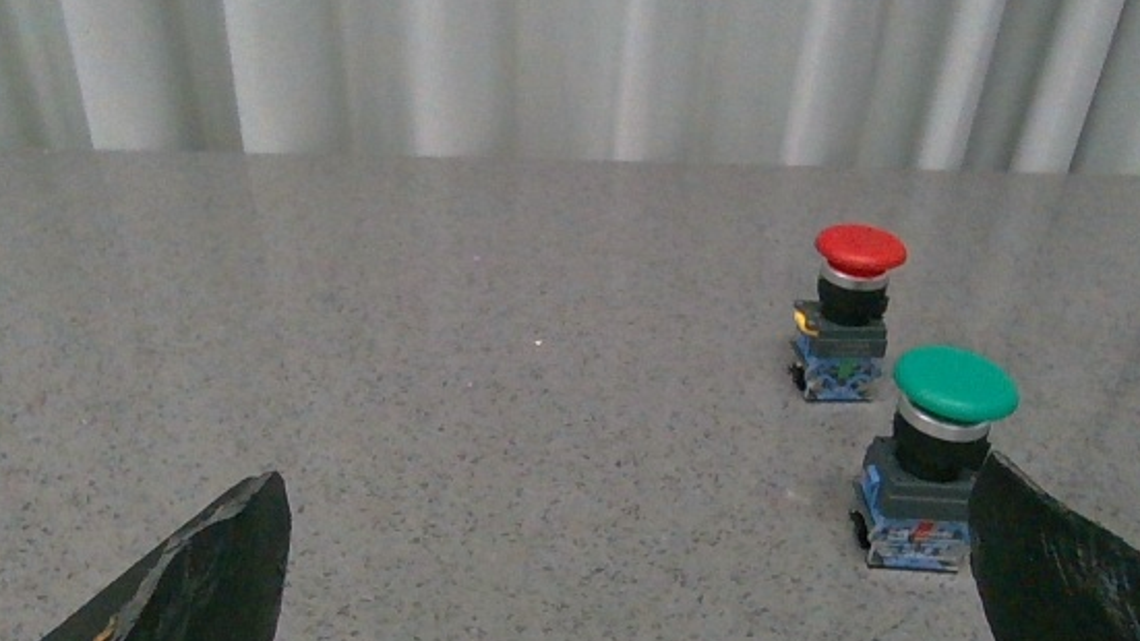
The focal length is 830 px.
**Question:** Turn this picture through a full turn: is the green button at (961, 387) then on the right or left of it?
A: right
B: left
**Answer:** A

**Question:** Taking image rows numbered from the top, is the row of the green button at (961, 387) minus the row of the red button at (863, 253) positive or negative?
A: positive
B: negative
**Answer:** A

